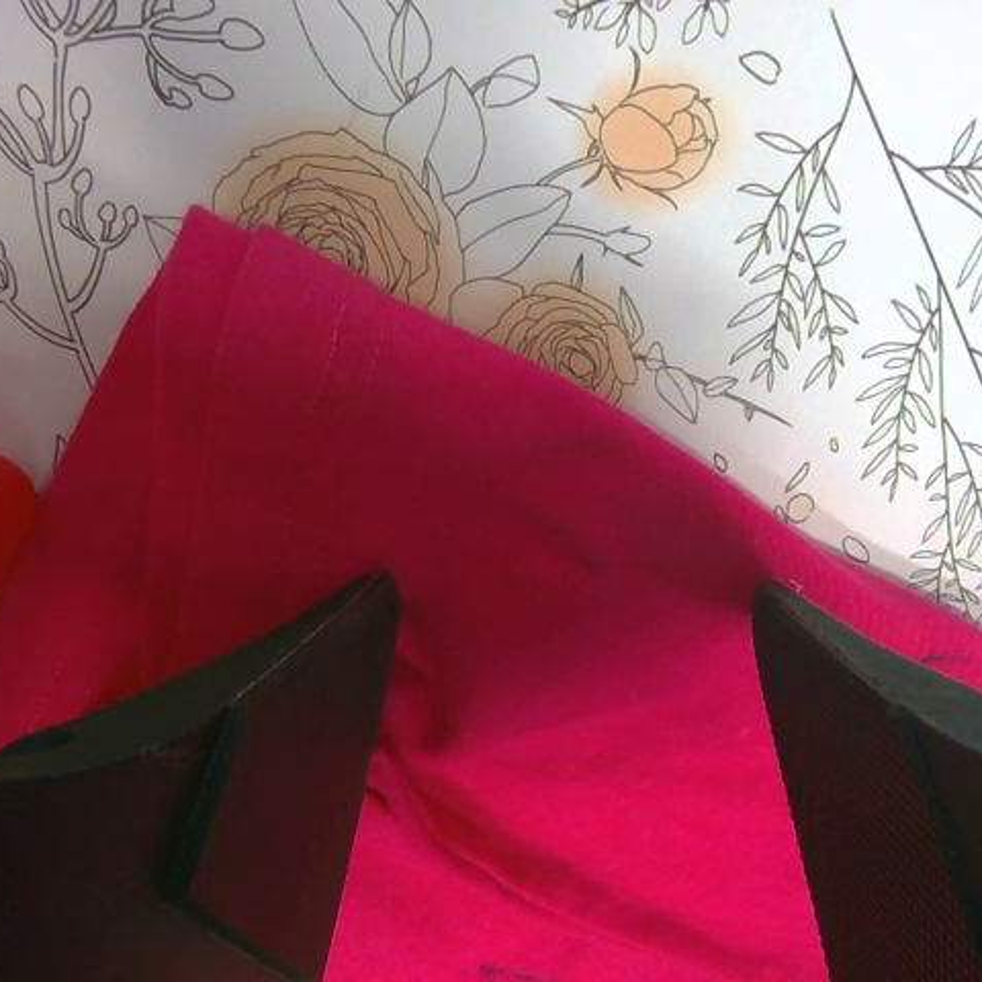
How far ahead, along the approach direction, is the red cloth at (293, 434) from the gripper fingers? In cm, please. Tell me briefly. Close to 1.5 cm.
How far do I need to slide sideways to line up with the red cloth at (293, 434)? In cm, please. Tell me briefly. Should be 4.7 cm left.
